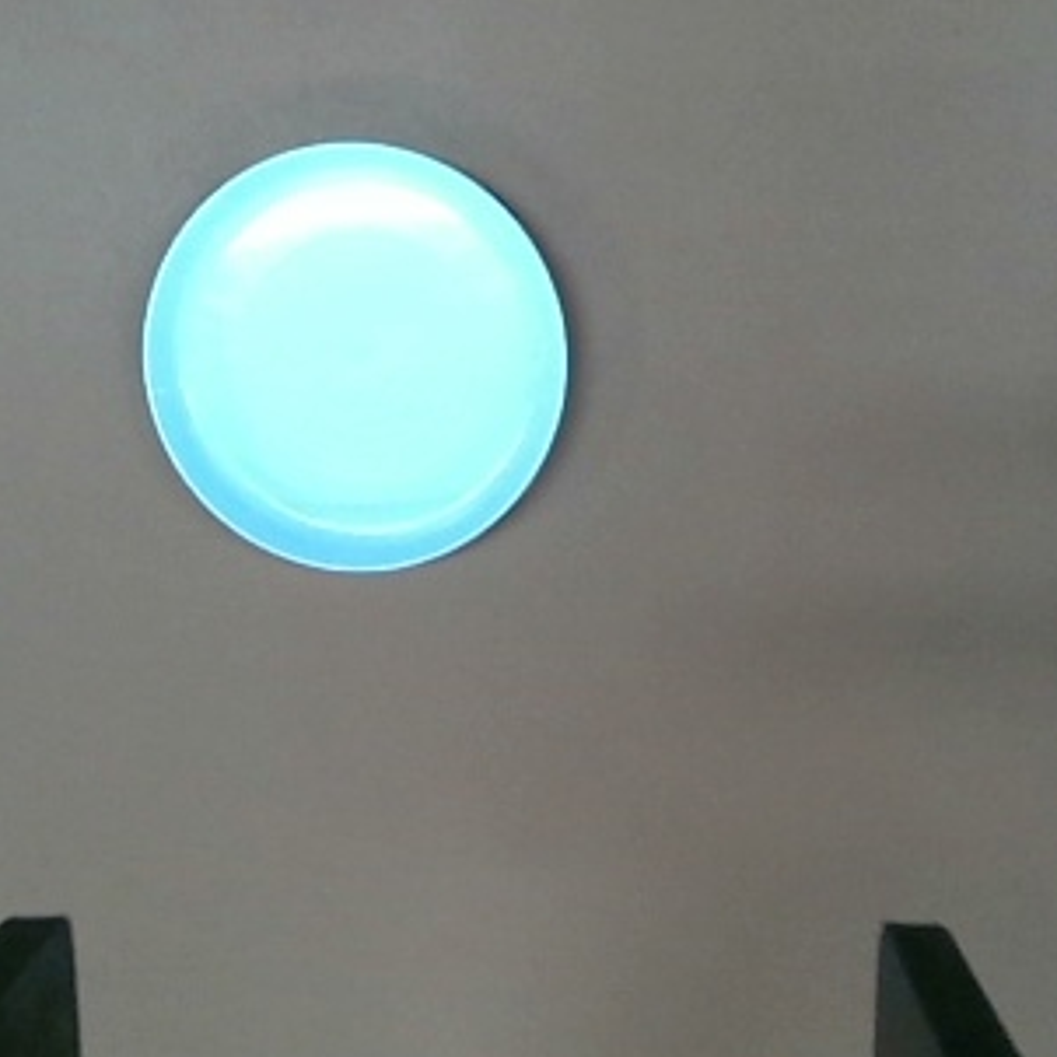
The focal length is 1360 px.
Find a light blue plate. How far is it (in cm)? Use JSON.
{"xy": [351, 313], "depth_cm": 59.7}
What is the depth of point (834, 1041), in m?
0.65
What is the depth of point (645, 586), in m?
0.61
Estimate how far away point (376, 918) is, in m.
0.65
